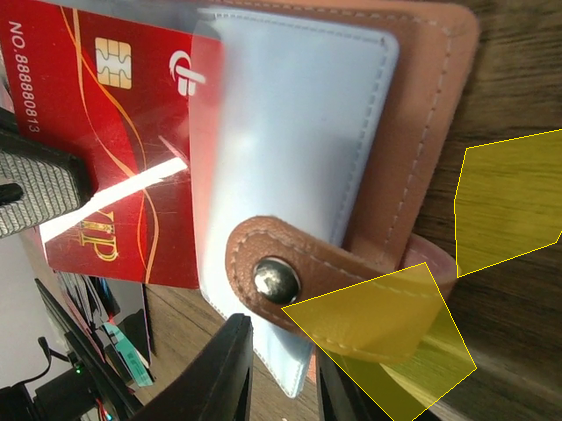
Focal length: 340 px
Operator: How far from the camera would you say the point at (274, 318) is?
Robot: roughly 0.067 meters
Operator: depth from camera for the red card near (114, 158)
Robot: roughly 0.102 meters
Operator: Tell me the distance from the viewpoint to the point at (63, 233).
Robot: roughly 0.112 meters
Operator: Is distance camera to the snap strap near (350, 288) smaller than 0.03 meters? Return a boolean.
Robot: false
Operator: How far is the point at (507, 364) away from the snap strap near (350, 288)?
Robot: roughly 0.038 meters
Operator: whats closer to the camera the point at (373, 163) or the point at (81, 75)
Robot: the point at (373, 163)
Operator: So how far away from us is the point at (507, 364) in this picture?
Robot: roughly 0.067 meters
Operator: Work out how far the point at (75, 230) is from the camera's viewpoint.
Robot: roughly 0.112 meters
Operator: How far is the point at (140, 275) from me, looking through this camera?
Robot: roughly 0.122 meters
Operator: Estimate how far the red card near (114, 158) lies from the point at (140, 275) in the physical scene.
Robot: roughly 0.044 meters
